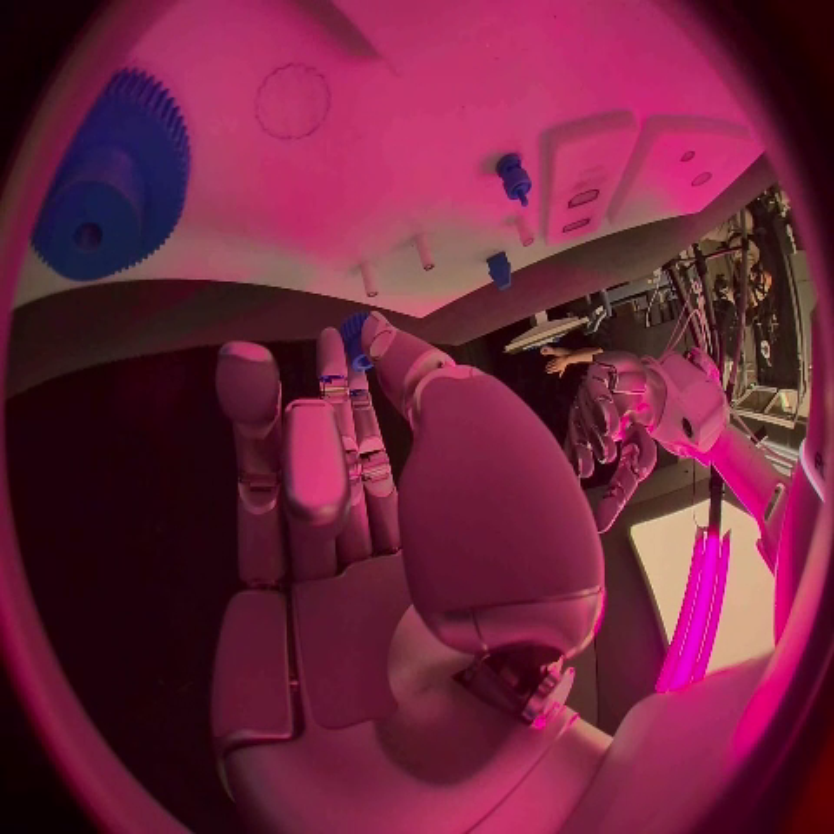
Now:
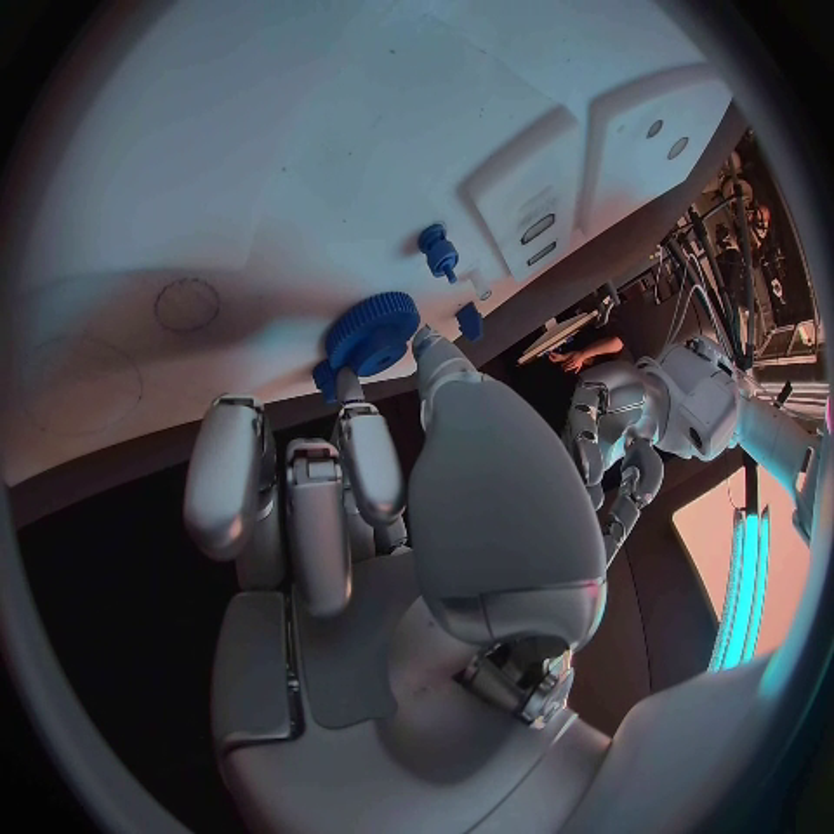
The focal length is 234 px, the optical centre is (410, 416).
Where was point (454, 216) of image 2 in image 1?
[531, 155]
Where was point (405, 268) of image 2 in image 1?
[477, 184]
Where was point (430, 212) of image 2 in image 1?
[516, 142]
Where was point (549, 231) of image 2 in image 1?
[590, 206]
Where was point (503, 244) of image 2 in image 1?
[555, 199]
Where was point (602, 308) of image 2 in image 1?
[593, 317]
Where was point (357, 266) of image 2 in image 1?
[446, 159]
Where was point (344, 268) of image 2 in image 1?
[437, 154]
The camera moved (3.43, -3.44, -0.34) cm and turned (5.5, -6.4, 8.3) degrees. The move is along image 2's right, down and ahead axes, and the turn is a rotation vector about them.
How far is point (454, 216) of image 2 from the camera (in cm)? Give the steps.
In image 1: (531, 155)
Lens distortion: too large to triangulate
Depth by eye ≈ 8.6 cm
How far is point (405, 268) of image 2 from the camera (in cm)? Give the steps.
In image 1: (477, 184)
Lens distortion: too large to triangulate
Depth by eye ≈ 10.5 cm
